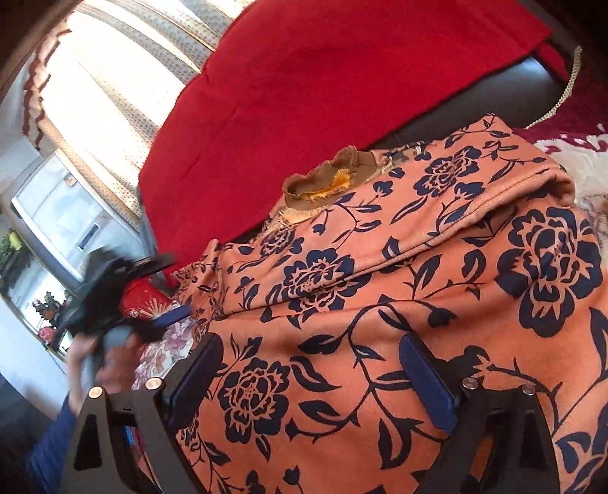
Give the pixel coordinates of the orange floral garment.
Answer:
(399, 266)

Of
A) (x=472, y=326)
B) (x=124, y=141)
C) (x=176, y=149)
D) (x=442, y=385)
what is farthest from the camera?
(x=124, y=141)

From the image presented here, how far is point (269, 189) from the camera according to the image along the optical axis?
1.514 ft

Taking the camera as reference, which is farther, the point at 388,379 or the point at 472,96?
the point at 472,96

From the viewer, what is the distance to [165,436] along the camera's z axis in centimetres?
4.3

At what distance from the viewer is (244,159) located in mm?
459

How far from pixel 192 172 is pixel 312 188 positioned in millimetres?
418

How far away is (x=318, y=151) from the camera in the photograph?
36.7 centimetres

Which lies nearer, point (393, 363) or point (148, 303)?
point (393, 363)

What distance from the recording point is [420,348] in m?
0.087

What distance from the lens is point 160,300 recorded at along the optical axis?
0.675 metres

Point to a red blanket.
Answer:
(323, 84)

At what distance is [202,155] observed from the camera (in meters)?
0.508

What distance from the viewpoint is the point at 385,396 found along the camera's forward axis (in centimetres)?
9.8

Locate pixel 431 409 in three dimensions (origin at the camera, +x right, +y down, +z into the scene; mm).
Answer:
(48, 55, 68)

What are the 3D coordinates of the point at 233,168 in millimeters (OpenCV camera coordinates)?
(-168, -222, 484)

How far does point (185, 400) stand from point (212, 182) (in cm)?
57.0

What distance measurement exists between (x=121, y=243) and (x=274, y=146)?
1.262 m
